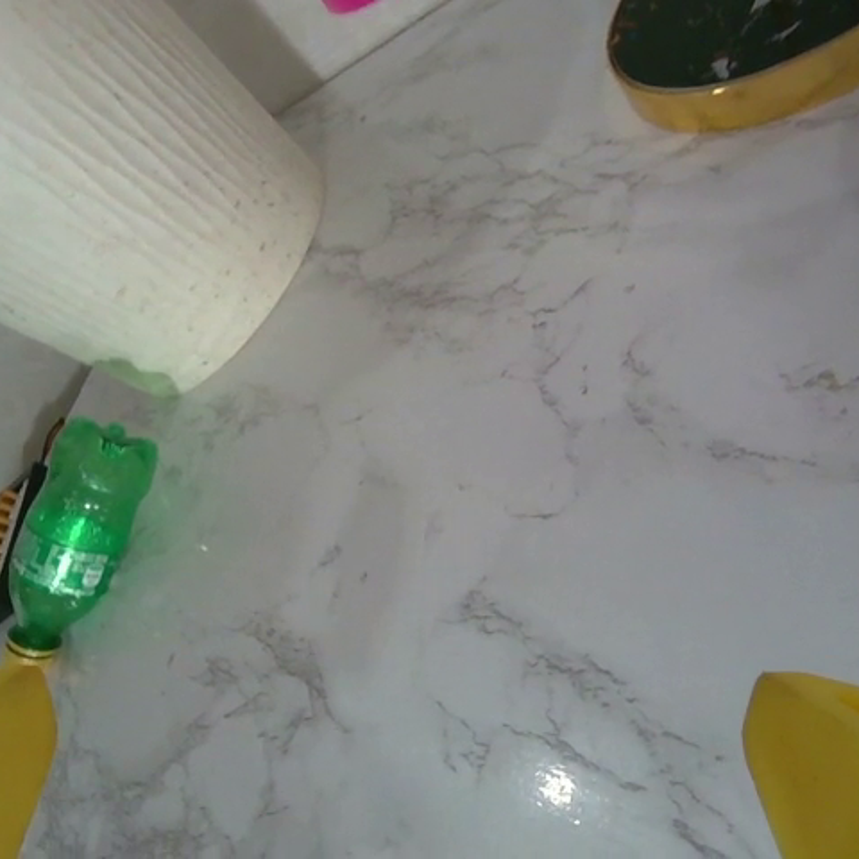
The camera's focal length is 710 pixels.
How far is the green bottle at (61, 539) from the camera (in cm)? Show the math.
Actual size ≈ 5.8 cm
Edges: (24, 525), (119, 562)
Apparent size = √((119 − 24)² + (562 − 525)²) = 102 px
Depth = focal length × actual size ÷ apparent size = 710 × 5.8 ÷ 102 = 40.4 cm
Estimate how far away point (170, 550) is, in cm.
41.2
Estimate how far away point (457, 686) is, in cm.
23.4
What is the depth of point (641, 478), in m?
0.223
